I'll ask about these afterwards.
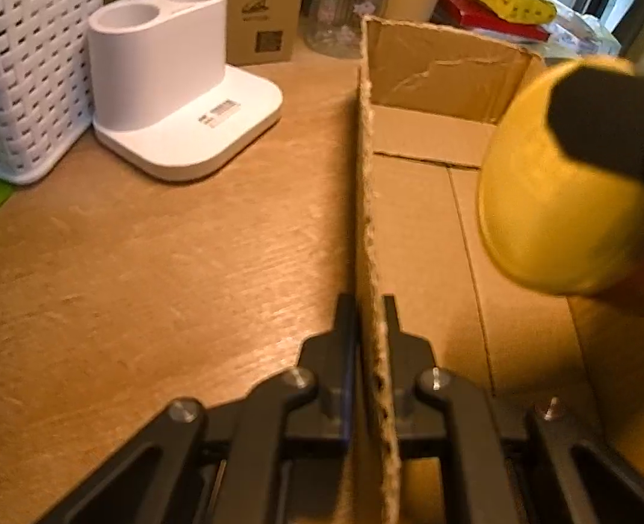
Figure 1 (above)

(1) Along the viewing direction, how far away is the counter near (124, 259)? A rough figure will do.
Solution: Roughly 0.15 metres from the viewpoint.
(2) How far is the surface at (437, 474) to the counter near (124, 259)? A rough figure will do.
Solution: Around 0.15 metres, point to point.
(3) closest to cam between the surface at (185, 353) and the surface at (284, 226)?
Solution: Looks like the surface at (185, 353).
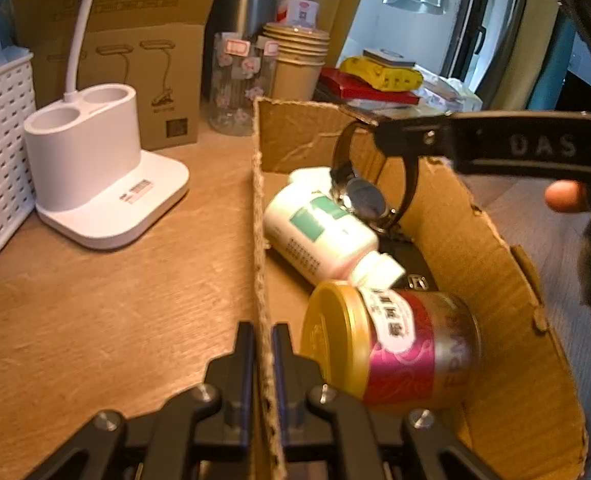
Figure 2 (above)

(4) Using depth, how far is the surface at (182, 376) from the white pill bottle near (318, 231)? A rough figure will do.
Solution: approx 0.09 metres
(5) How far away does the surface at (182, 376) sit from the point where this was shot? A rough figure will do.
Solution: It's roughly 0.13 metres from the lens.
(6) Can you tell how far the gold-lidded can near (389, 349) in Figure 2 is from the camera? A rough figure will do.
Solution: About 0.09 metres.
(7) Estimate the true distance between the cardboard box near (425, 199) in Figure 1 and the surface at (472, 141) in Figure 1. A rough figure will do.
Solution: approx 0.07 metres
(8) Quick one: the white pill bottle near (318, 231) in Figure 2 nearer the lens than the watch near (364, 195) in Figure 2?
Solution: yes
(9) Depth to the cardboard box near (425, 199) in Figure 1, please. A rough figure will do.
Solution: Looks like 0.19 metres.
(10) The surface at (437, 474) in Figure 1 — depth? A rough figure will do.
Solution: Somewhere near 0.11 metres.
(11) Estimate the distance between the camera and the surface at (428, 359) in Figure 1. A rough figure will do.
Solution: Maybe 0.09 metres.
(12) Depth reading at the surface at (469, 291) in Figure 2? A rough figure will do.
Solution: That's 0.16 metres.
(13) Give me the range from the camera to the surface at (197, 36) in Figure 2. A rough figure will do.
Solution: Its depth is about 0.22 metres.
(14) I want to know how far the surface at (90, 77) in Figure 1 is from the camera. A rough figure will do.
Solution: The camera is 0.17 metres from the surface at (90, 77) in Figure 1.
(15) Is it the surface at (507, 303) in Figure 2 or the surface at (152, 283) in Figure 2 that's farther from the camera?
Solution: The surface at (152, 283) in Figure 2 is the more distant one.
